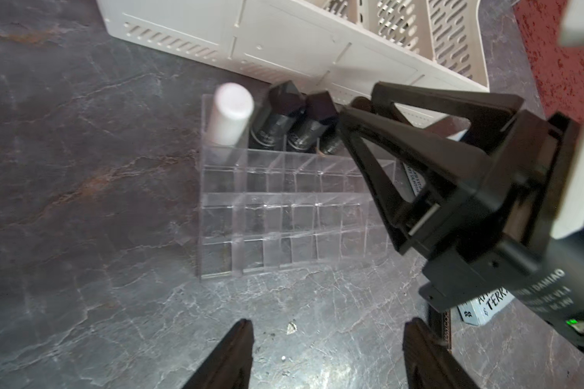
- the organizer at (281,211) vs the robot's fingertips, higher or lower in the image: higher
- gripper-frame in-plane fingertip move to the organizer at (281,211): left: 40 mm; down: 32 mm
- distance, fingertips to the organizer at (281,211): 136 mm
